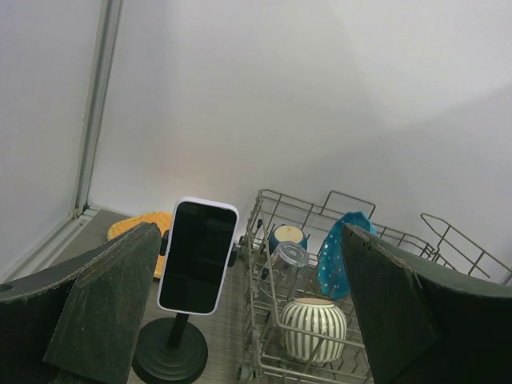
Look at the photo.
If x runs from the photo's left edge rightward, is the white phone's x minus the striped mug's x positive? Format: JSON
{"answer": "no"}
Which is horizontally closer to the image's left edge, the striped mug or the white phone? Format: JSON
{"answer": "the white phone"}
